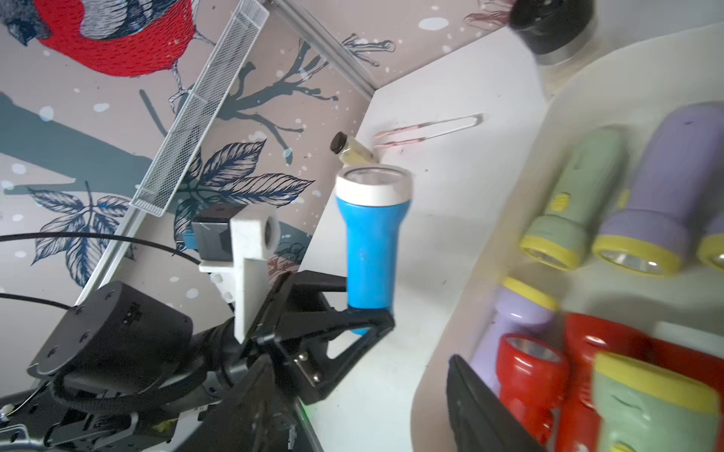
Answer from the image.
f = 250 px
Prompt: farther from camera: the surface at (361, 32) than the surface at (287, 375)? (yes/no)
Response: yes

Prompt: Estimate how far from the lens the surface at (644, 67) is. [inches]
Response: 8.2 inches

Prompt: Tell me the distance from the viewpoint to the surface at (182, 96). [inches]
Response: 21.7 inches

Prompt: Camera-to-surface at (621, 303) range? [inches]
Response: 8.1 inches

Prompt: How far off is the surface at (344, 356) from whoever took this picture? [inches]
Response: 7.5 inches

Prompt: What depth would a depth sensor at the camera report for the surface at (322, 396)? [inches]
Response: 7.2 inches

